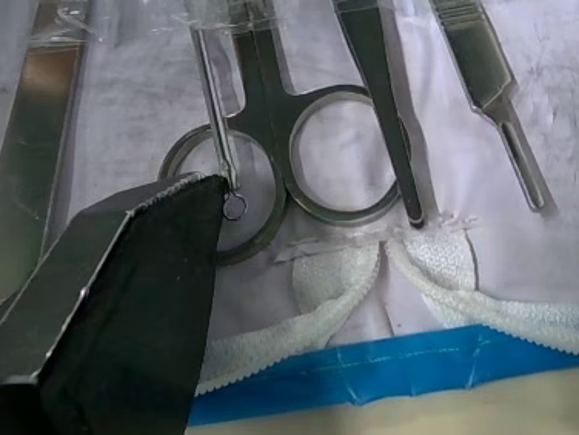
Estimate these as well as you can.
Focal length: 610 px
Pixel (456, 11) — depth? 4.4 inches
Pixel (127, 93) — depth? 4.6 inches
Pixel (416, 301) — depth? 3.7 inches
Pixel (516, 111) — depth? 4.1 inches
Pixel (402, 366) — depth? 3.7 inches
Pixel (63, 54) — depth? 4.8 inches
